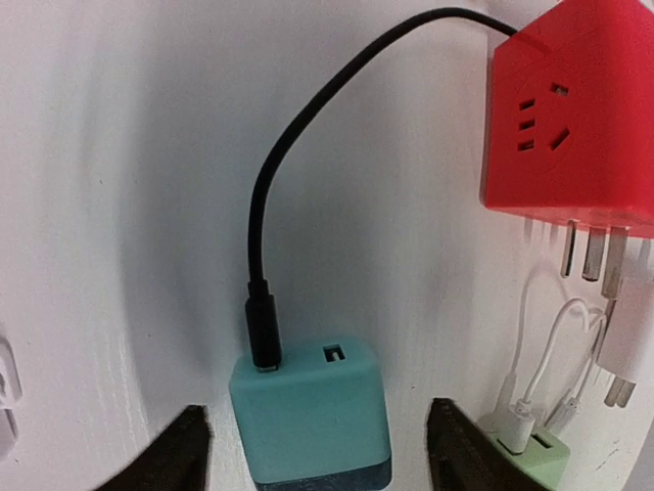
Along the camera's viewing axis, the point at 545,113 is 3.1 inches out.
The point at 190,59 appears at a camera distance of 3.7 inches.
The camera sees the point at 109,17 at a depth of 3.5 inches.
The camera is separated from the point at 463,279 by 4.4 inches.
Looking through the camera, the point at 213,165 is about 3.9 inches away.
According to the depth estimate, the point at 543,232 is 4.5 inches from the camera.
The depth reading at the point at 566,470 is 5.1 inches.
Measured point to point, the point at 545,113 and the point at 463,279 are 2.4 inches apart.
